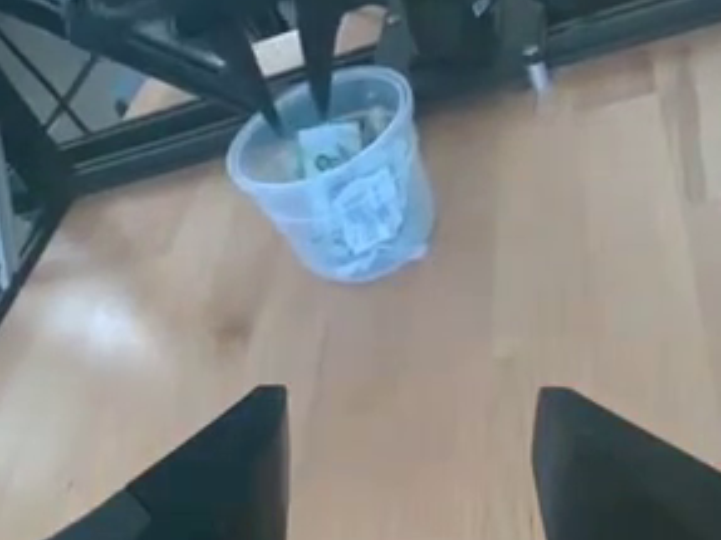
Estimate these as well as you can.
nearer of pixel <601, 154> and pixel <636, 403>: pixel <636, 403>
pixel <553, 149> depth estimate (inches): 19.7
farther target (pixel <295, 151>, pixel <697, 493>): pixel <295, 151>
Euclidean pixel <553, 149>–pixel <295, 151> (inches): 6.1
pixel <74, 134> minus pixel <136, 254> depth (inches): 4.3
